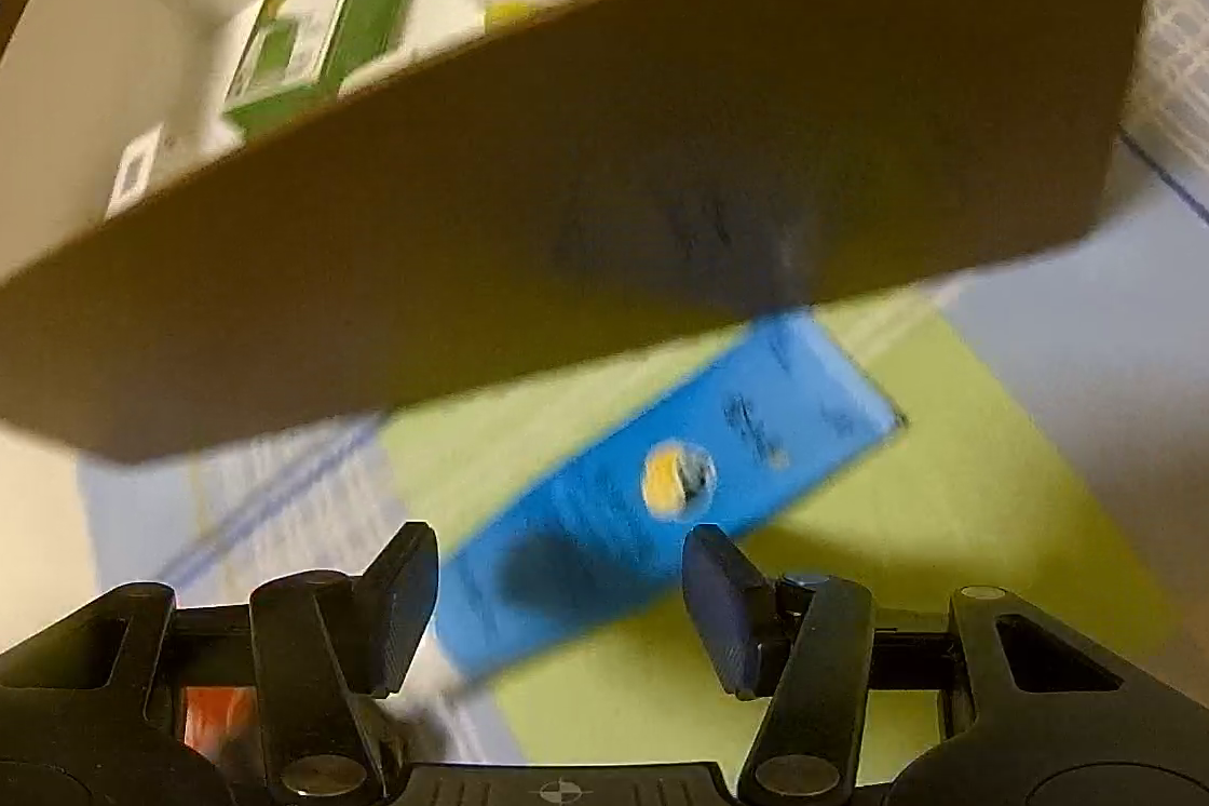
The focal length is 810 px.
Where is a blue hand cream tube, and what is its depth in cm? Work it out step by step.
Position in the image: (774, 413)
Edge pixels: (582, 450), (676, 585)
Size in pixels = √((676 - 582)² + (585 - 450)²) = 165 px
True size ≈ 4.1 cm
Depth = focal length · true size / size in pixels = 810 · 4.1 / 165 = 20.1 cm
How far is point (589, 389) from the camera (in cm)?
21.8
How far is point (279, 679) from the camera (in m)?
0.071
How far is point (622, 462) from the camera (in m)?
0.196
